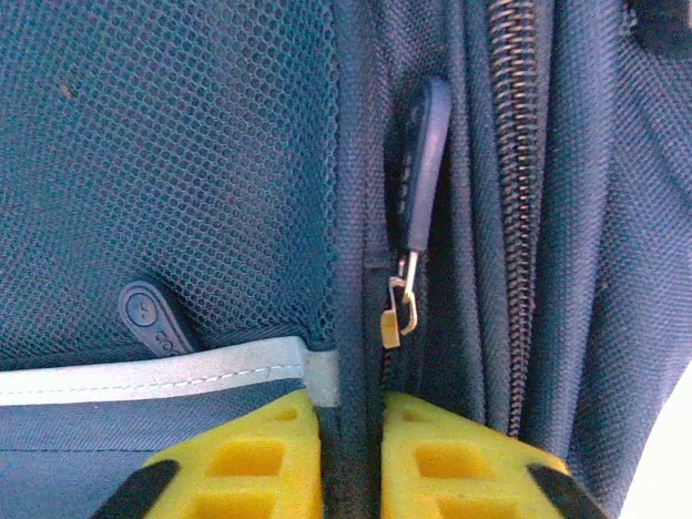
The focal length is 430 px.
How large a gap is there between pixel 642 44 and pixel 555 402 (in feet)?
0.220

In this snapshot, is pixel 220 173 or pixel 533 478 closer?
pixel 533 478

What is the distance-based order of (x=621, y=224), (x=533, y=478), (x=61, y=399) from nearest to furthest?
(x=533, y=478), (x=621, y=224), (x=61, y=399)

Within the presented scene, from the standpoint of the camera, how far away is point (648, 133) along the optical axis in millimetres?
78

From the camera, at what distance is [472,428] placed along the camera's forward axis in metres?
0.073

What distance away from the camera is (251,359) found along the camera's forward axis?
0.097m

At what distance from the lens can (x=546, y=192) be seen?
7.9 cm

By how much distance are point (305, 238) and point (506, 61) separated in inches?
1.83

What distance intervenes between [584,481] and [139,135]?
0.393 ft

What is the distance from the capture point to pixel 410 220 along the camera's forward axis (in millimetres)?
77

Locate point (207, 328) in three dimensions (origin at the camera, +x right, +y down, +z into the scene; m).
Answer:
(-0.032, 0.016, 0.099)

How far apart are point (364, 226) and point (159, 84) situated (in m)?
0.050

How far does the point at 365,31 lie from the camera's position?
69 millimetres

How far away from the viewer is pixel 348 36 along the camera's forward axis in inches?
2.70

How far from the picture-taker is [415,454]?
66 millimetres

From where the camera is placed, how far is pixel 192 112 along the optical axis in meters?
0.084

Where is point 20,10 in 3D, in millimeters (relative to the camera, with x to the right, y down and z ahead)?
(-63, -48, 82)

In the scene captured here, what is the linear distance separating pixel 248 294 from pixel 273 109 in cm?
3.9

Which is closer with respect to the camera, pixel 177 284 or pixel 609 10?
pixel 609 10

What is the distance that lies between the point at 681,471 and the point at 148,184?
147 millimetres

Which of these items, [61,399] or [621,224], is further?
[61,399]

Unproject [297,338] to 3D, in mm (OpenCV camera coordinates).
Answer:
(-10, 17, 93)

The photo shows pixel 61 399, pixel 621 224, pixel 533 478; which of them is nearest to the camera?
pixel 533 478
